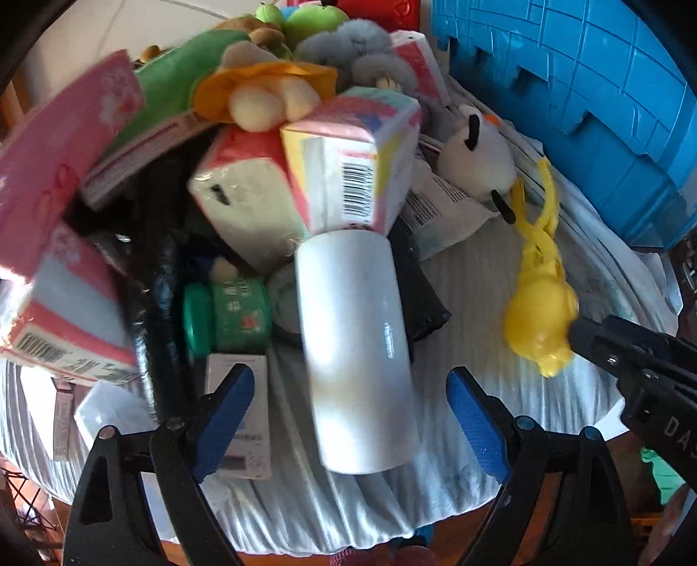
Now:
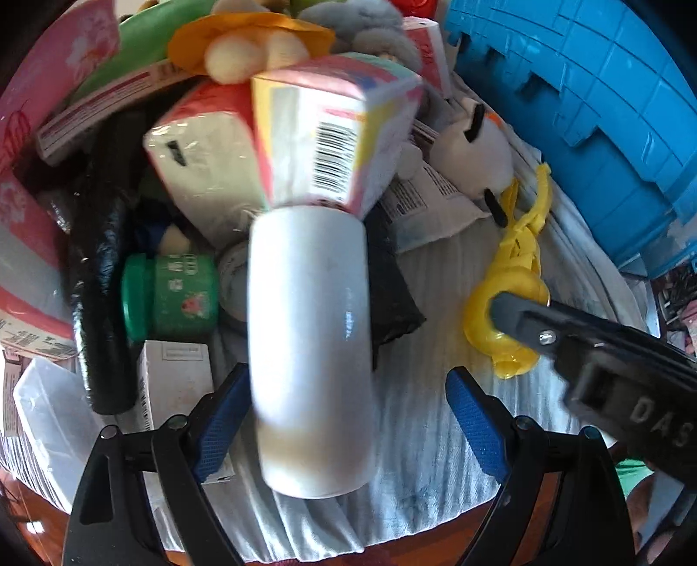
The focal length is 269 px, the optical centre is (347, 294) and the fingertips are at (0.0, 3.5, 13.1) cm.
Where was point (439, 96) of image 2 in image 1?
[439, 106]
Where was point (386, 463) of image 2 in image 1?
[429, 445]
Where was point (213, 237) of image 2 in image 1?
[257, 264]
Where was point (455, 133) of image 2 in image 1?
[457, 142]
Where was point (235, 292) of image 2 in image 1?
[282, 309]
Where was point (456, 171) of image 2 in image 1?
[463, 178]
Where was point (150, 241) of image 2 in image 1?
[201, 271]
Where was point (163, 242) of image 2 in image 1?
[213, 271]
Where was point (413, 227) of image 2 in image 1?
[431, 235]
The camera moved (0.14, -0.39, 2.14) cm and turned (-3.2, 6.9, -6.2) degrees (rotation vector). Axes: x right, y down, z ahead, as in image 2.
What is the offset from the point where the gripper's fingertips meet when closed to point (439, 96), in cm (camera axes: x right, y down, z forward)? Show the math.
In image 1: (439, 106)
Lens distortion: too large to triangulate
Depth by eye ≈ 19.5 cm
Right of the camera ≈ 8.9 cm
Down from the camera ≈ -19.1 cm
From the fingertips = (right, down, depth) - fingertips = (8.9, -19.1, 19.5) - (0.0, 3.5, 13.1) = (8.9, -22.6, 6.4) cm
If I closed now, would that point be between the fingertips? no
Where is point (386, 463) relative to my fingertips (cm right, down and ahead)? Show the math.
In image 1: (429, 445)
Lens distortion: significant, but it mostly cancels in the depth
With the camera's turn undone = (429, 445) rotated by (3.2, -6.9, 6.2) degrees = (378, 428)
Disparity in y = 428 - 463 = -35 px
Pixels from centre = 428 - 294 = 134 px
Depth = (focal length * move down - pixels from centre * move ahead) / disparity = (269 * (-0.39) - 134 * 2.14) / (-35) = (-104.91 - 286.76) / (-35) = -391.67 / (-35) = 11.2 cm
Right of the camera ≈ 1.9 cm
Down from the camera ≈ 8.3 cm
From the fingertips = (right, down, depth) - fingertips = (1.9, 8.3, 11.2) - (0.0, 3.5, 13.1) = (1.9, 4.8, -1.9) cm
If I closed now, would that point be between the fingertips? no
